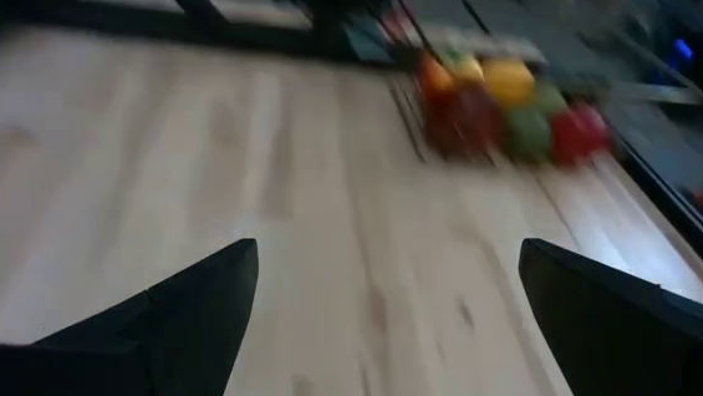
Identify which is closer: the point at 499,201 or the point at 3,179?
the point at 3,179

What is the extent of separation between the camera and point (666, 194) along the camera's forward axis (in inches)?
17.16

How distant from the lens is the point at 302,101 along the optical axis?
18.24 inches

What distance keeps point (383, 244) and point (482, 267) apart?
8.4cm

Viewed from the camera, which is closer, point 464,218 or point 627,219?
point 464,218

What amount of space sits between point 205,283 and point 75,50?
1.645 feet

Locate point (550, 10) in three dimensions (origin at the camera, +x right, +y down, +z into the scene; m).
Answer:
(1.753, -1.648, 3.473)

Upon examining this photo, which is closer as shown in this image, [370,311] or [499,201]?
[370,311]

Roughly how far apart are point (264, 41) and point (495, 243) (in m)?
0.375

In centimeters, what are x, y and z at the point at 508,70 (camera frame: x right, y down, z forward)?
(18.3, -14.9, 46.6)

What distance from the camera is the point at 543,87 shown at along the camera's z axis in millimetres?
495

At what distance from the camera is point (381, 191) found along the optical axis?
0.379m

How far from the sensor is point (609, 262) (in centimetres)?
36.6

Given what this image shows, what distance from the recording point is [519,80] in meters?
0.459

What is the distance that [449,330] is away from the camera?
0.940 feet

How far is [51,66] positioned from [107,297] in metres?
0.303

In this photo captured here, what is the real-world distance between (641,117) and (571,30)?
47.41 inches

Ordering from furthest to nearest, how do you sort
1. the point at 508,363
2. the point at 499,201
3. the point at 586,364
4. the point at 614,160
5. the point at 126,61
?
1. the point at 614,160
2. the point at 126,61
3. the point at 499,201
4. the point at 508,363
5. the point at 586,364

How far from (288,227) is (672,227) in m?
0.404

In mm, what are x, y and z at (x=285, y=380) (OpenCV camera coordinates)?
(-39, 109, 244)

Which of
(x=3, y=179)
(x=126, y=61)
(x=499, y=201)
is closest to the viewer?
(x=3, y=179)

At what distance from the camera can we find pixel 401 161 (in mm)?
417

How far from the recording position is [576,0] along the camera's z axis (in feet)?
12.689
